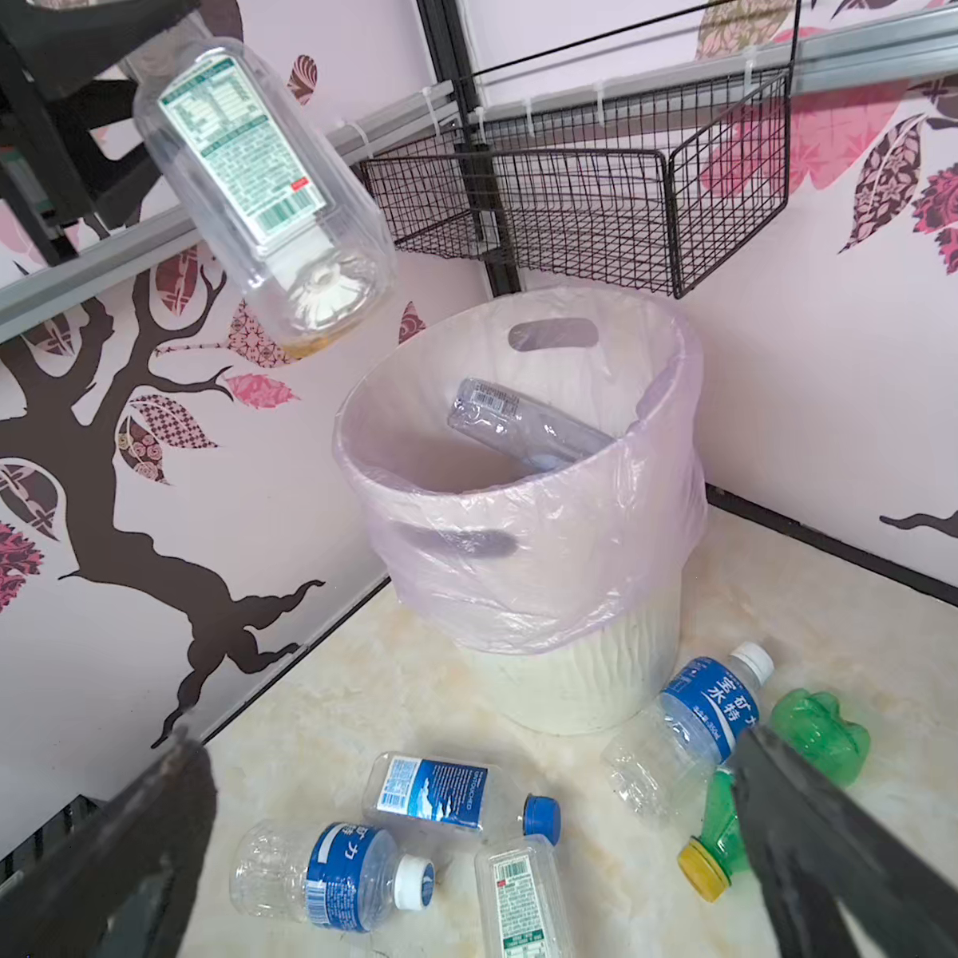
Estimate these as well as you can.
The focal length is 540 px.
Suppose the gripper grabbed at its current spot and missed the green bottle seen at 810,726; from the camera's view, was the green bottle seen at 810,726 to the right or left of the miss?
Answer: right
Suppose a sheet of paper hides the photo's right half. Would most of the green bottle seen at 810,726 be hidden?
Answer: yes
